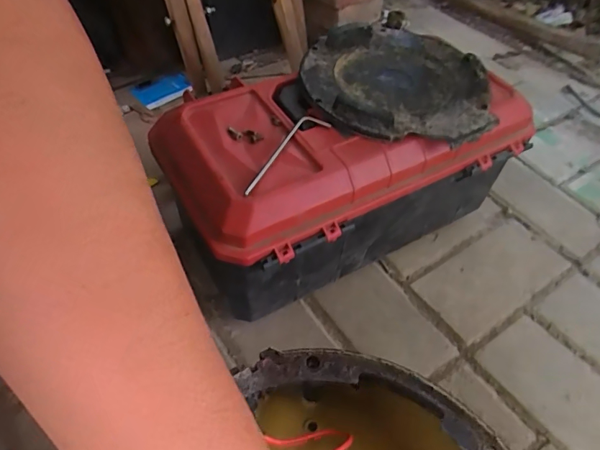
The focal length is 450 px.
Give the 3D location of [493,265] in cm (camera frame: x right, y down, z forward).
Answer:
(23.3, 4.9, 53.5)

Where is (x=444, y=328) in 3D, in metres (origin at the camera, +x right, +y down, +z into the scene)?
(0.155, 0.111, 0.478)

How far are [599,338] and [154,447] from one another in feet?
1.62

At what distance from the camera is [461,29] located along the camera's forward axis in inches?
39.04

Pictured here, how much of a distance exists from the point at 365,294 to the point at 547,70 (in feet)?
2.24

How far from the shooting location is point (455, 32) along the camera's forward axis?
0.98 metres

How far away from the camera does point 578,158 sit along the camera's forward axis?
2.247ft

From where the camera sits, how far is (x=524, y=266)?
1.749ft

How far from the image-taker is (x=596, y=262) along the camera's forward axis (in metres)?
0.54

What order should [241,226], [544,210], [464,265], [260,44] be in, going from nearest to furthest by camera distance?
[241,226], [464,265], [544,210], [260,44]

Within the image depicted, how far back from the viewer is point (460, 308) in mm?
492

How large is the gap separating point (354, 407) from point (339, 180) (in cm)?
18.6

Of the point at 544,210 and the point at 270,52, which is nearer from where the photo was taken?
the point at 544,210

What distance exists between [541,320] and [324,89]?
0.34 meters

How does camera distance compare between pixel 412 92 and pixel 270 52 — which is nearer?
pixel 412 92

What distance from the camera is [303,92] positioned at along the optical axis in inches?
16.75

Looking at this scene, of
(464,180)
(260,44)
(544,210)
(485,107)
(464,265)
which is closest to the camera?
(485,107)

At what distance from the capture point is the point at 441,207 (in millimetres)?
488

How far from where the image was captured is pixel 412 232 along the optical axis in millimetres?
503

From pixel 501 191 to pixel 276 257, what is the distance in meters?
0.39

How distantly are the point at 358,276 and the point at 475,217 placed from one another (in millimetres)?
182

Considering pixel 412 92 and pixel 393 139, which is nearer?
pixel 393 139

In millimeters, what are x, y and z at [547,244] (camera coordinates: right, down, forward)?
(310, 24, 558)
